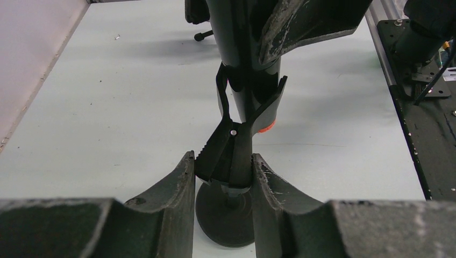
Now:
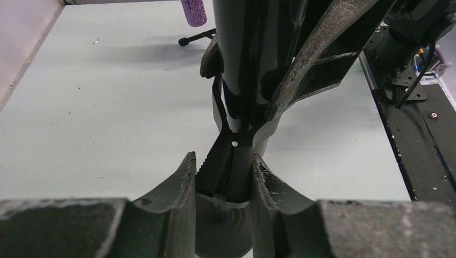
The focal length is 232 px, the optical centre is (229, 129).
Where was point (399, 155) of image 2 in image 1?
[415, 153]
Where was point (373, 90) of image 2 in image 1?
[391, 86]
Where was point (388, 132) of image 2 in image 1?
[405, 129]
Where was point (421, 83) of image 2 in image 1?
[444, 78]
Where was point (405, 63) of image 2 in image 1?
[427, 57]
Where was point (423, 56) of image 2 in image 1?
[449, 51]
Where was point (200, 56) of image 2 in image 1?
[215, 51]
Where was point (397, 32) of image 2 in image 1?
[418, 24]
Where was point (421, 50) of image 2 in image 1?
[447, 44]
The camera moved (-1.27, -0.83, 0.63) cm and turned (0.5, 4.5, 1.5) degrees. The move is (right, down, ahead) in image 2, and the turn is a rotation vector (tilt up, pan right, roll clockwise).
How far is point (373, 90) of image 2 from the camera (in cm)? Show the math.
In image 1: (391, 86)
Lens distortion: small
Corrected for the turn = (391, 86) rotated by (-0.5, -4.5, -1.5) degrees = (364, 86)
Parallax in x = 364 - 373 = -9 px, too small to triangulate
Estimated depth ~ 42.3 cm
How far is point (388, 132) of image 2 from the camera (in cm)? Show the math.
In image 1: (405, 129)
Lens distortion: small
Corrected for the turn = (405, 129) rotated by (-0.5, -4.5, -1.5) degrees = (378, 127)
Parallax in x = 378 - 388 = -10 px
Pixels from centre = 378 - 229 = 149 px
Depth = (focal length * move right - pixels from centre * move ahead) / parallax = (232 * (-1.27) - 149 * 0.63) / (-10) = (-294.64 - 93.87) / (-10) = -388.51 / (-10) = 38.9 cm
